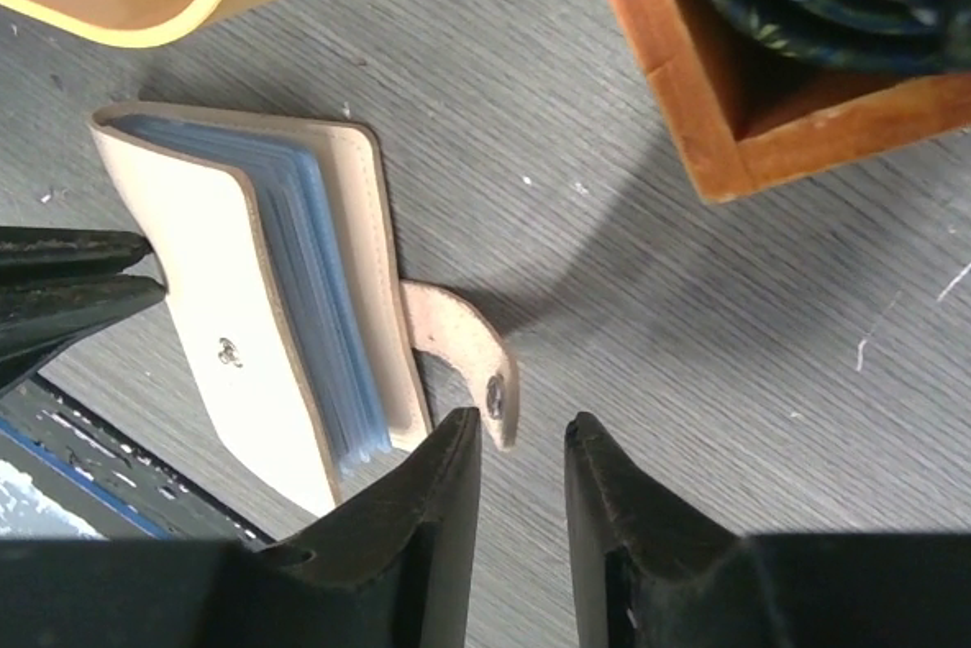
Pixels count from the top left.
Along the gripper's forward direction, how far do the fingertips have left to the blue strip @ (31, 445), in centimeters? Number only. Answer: 10.3
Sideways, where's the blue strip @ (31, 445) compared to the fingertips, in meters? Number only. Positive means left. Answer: +0.246
